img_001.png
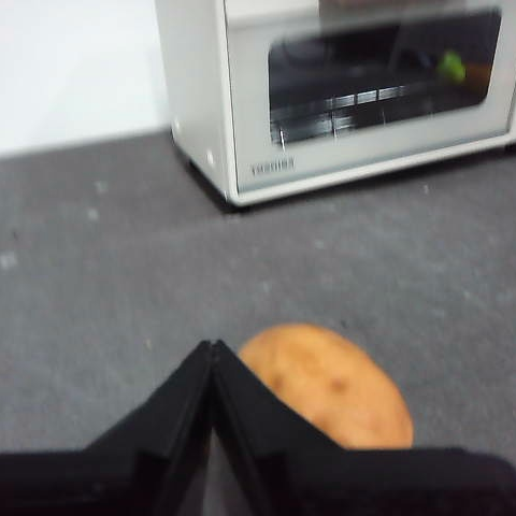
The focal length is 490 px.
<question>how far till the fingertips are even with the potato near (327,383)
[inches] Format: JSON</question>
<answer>{"answer_in": 2.8}</answer>
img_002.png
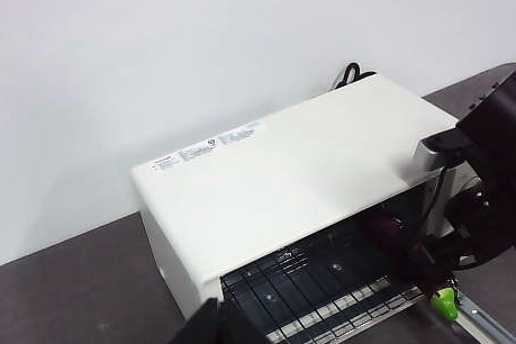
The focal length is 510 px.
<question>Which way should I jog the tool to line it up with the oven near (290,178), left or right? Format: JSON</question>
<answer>{"answer": "right"}</answer>
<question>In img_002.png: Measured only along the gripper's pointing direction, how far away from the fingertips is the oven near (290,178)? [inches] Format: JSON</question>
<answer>{"answer_in": 16.7}</answer>
